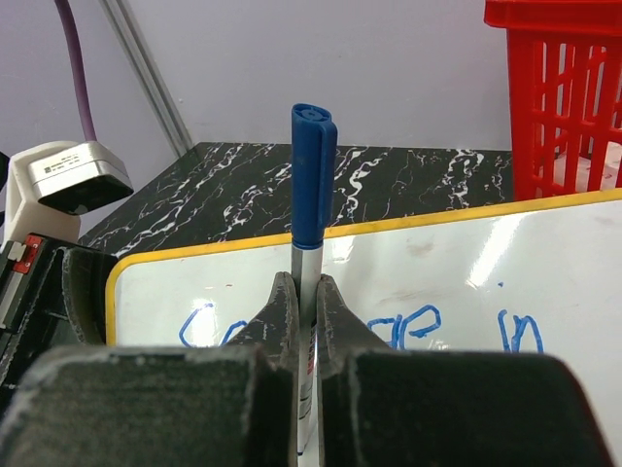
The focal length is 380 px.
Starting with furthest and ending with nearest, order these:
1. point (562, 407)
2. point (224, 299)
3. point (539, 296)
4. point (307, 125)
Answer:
point (224, 299), point (539, 296), point (307, 125), point (562, 407)

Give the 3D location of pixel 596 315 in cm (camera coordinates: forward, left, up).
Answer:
(17.4, -13.0, -3.6)

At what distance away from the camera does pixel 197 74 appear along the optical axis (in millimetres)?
651

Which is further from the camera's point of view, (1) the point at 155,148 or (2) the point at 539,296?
(1) the point at 155,148

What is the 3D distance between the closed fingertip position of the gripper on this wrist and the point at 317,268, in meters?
0.02

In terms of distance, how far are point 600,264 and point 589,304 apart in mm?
20

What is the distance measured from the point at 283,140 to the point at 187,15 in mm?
241

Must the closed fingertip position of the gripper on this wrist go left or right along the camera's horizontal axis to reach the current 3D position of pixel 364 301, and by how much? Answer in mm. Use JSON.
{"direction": "right", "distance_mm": 27}

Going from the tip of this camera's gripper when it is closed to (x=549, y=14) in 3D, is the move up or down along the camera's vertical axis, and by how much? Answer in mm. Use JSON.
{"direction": "up", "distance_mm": 133}

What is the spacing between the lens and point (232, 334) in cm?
19.8

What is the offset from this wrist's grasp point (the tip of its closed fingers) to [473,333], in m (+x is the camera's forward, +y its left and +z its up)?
(0.029, -0.077, -0.026)

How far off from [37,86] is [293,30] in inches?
14.69

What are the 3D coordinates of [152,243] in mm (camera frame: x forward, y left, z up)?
(522, 224, -8)

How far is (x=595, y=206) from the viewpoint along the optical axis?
0.18 m

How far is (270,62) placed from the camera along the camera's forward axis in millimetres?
579

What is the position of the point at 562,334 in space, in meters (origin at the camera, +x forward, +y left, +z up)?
(0.174, -0.114, -0.045)

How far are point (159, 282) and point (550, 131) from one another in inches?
10.01

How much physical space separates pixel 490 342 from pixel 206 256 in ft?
0.49

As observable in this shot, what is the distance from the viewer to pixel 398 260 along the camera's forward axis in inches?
7.45

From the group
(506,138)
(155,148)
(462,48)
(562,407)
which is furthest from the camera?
(155,148)

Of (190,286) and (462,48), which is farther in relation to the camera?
(462,48)

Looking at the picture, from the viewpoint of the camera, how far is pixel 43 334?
201mm

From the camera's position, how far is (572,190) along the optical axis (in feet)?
0.81

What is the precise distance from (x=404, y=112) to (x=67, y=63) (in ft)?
1.67

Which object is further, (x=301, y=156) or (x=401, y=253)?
(x=401, y=253)

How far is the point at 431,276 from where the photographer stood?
185 millimetres

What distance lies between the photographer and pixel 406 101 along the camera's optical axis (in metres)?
0.53
